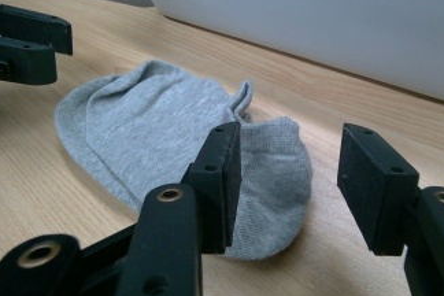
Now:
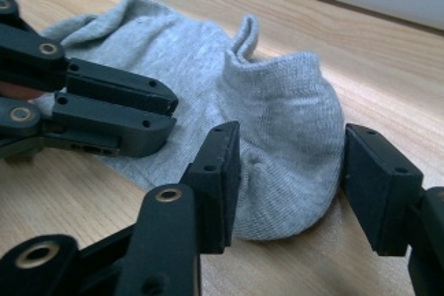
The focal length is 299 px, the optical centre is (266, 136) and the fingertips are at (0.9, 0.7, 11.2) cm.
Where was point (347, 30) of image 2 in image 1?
[318, 85]
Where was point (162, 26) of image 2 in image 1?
[171, 82]
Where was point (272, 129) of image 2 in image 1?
[253, 176]
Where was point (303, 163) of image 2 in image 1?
[275, 207]
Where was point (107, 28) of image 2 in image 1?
[128, 83]
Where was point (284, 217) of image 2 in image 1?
[252, 242]
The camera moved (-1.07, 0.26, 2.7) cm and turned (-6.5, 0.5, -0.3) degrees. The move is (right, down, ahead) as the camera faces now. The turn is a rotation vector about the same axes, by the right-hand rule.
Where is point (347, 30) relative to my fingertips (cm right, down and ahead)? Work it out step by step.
Match in image 1: (318, 85)
Lens distortion: small
With the camera's turn undone = (318, 85) rotated by (6.5, -0.5, 0.3) degrees = (317, 50)
Disparity in x = 317 - 347 = -30 px
Pixels from centre = 317 - 266 = 51 px
Depth = (focal length * move right - pixels from centre * move ahead) / disparity = (299 * (-1.07) - 51 * 2.7) / (-30) = (-319.93 - 137.7) / (-30) = -457.63 / (-30) = 15.3 cm
Right of the camera = (x - centre x) * depth / focal length = (347 - 266) * 15.3 / 299 = 4.1 cm
Down from the camera = (y - centre y) * depth / focal length = (30 - 136) * 15.3 / 299 = -5.4 cm
Offset = (right, down, depth) - fingertips = (4.1, -5.4, 15.3) - (0.9, 0.7, 11.2) = (3.2, -6.1, 4.1) cm
Would the fingertips close on that exact spot? no
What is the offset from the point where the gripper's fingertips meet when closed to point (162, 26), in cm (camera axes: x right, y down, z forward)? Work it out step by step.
Match in image 1: (171, 82)
Lens distortion: small
With the camera's turn undone = (171, 82) rotated by (6.5, -0.5, 0.3) degrees = (166, 45)
Disparity in y = 45 - 26 = 19 px
Pixels from centre = 45 - 136 = -91 px
Depth = (focal length * move down - pixels from centre * move ahead) / disparity = (299 * 0.26 - (-91) * 2.7) / 19 = (77.74 - (-245.7)) / 19 = 323.44 / 19 = 17.0 cm
Right of the camera = (x - centre x) * depth / focal length = (162 - 266) * 17.0 / 299 = -5.9 cm
Down from the camera = (y - centre y) * depth / focal length = (26 - 136) * 17.0 / 299 = -6.3 cm
Offset = (right, down, depth) - fingertips = (-5.9, -6.3, 17.0) - (0.9, 0.7, 11.2) = (-6.8, -7.0, 5.8) cm
Would the fingertips close on that exact spot? no
